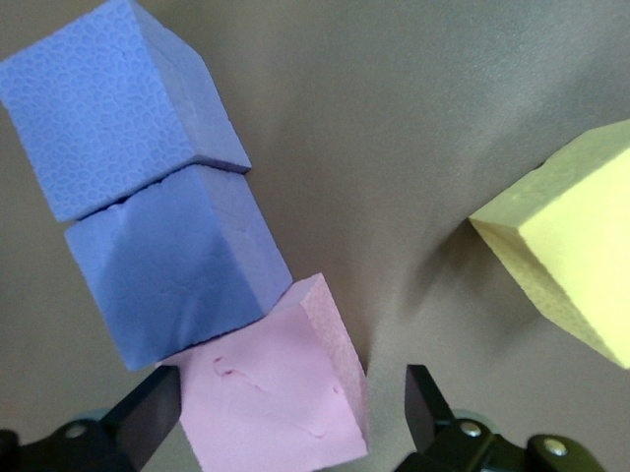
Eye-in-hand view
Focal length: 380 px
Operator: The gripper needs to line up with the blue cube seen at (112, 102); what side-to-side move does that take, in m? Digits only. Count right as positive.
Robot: -0.060
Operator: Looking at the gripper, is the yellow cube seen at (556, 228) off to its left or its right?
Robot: right
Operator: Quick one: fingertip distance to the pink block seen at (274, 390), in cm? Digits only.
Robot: 2.9
